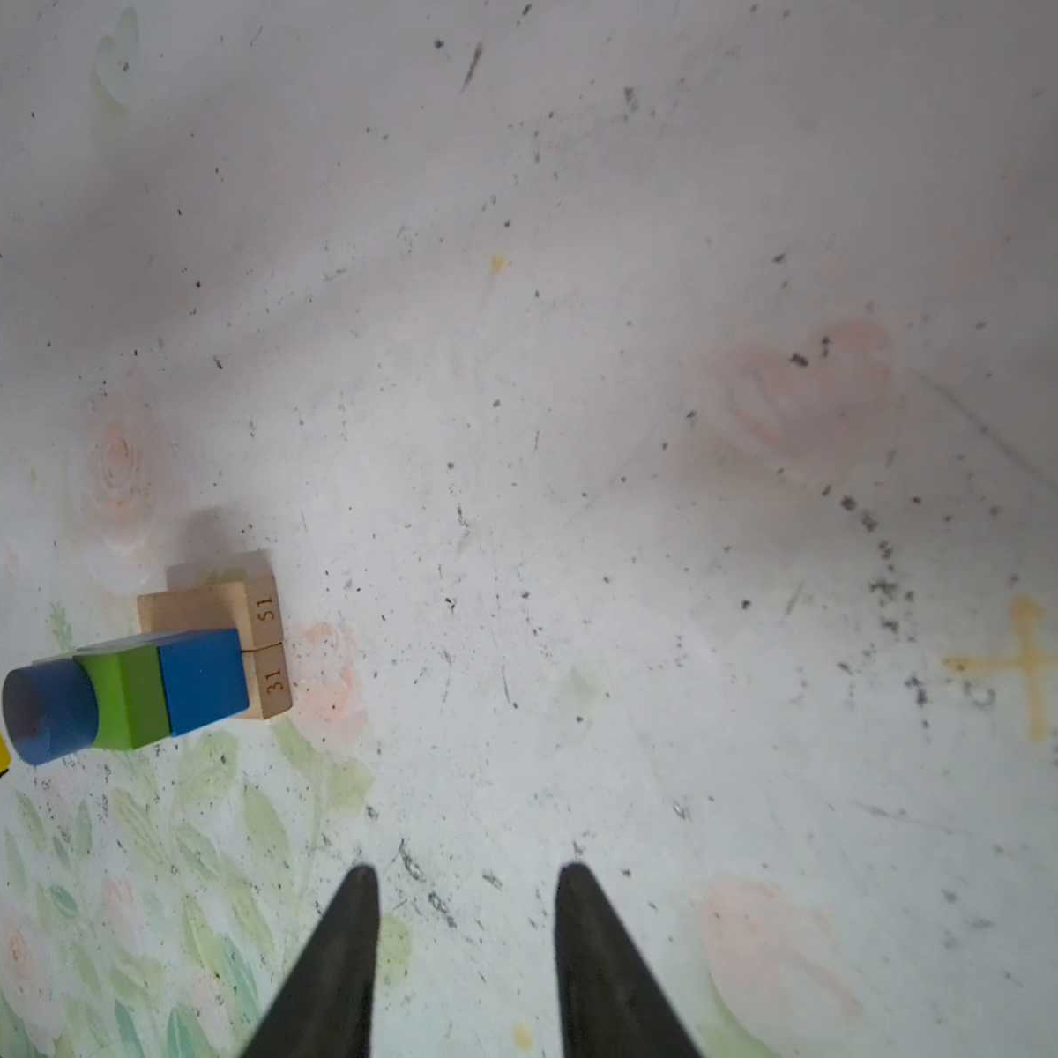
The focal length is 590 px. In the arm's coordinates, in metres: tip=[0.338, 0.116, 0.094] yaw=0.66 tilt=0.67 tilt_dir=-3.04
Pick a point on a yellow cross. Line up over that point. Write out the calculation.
Yellow cross: at (1031, 659)
Spot straight below the gripper: (627, 721)
Error right in the picture ≈ 0.080 m
Error up in the picture ≈ 0.029 m
Picture right, in the arm's axes = (cos(yaw), sin(yaw)) = (cos(0.66), sin(0.66)) = (0.790, 0.613)
Picture up, in the arm's axes = (-sin(yaw), cos(yaw)) = (-0.613, 0.790)
Move = error right * picture right + error up * picture up = 0.080 * (0.790, 0.613) + 0.029 * (-0.613, 0.790) = (0.045, 0.072) m
Goal = tip + move = (0.338, 0.116) + (0.045, 0.072) = (0.383, 0.188) m
Length of the move = sqrt(0.045^2 + 0.072^2) = 0.085 m
Lined up already (within 0.02 m)? 0.085 >= 0.02, so no
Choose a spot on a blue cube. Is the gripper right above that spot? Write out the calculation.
Blue cube: at (203, 681)
Spot straight below the gripper: (627, 721)
Error right in the picture ≈ -0.142 m
Error up in the picture ≈ -0.005 m, after correcting for the viewing angle (in raw pixels, the point is above the landing spot)
Picture right, in the arm's axes = (cos(yaw), sin(yaw)) = (cos(0.66), sin(0.66)) = (0.790, 0.613)
Picture up, in the arm's axes = (-sin(yaw), cos(yaw)) = (-0.613, 0.790)
Move = error right * picture right + error up * picture up = -0.142 * (0.790, 0.613) + (-0.005) * (-0.613, 0.790) = (-0.109, -0.091) m
Goal = tip + move = (0.338, 0.116) + (-0.109, -0.091) = (0.229, 0.025) m
Length of the move = sqrt((-0.109)^2 + (-0.091)^2) = 0.142 m
Lined up (within 0.02 m)? 0.142 >= 0.02, so no
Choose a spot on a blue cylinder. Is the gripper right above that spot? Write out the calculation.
Blue cylinder: at (48, 711)
Spot straight below the gripper: (627, 721)
Error right in the picture ≈ -0.157 m
Error up in the picture ≈ -0.005 m
Picture right, in the arm's axes = (cos(yaw), sin(yaw)) = (cos(0.66), sin(0.66)) = (0.790, 0.613)
Picture up, in the arm's axes = (-sin(yaw), cos(yaw)) = (-0.613, 0.790)
Move = error right * picture right + error up * picture up = -0.157 * (0.790, 0.613) + (-0.005) * (-0.613, 0.790) = (-0.121, -0.100) m
Goal = tip + move = (0.338, 0.116) + (-0.121, -0.100) = (0.217, 0.016) m
Length of the move = sqrt((-0.121)^2 + (-0.100)^2) = 0.157 m
Lined up (within 0.02 m)? 0.157 >= 0.02, so no
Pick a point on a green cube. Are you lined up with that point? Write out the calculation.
Green cube: at (126, 697)
Spot straight below the gripper: (627, 721)
Error right in the picture ≈ -0.143 m
Error up in the picture ≈ -0.003 m
Picture right, in the arm's axes = (cos(yaw), sin(yaw)) = (cos(0.66), sin(0.66)) = (0.790, 0.613)
Picture up, in the arm's axes = (-sin(yaw), cos(yaw)) = (-0.613, 0.790)
Move = error right * picture right + error up * picture up = -0.143 * (0.790, 0.613) + (-0.003) * (-0.613, 0.790) = (-0.111, -0.090) m
Goal = tip + move = (0.338, 0.116) + (-0.111, -0.090) = (0.227, 0.026) m
Length of the move = sqrt((-0.111)^2 + (-0.090)^2) = 0.143 m
Lined up (within 0.02 m)? 0.143 >= 0.02, so no
